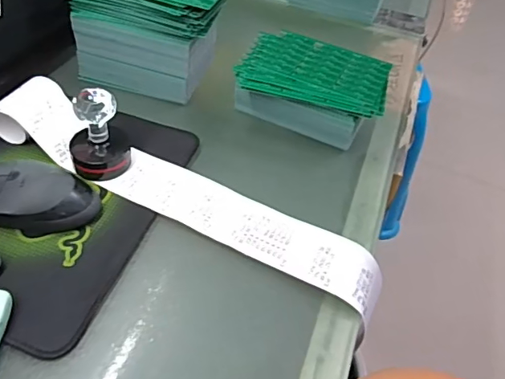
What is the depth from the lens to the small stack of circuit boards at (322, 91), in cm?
52.1
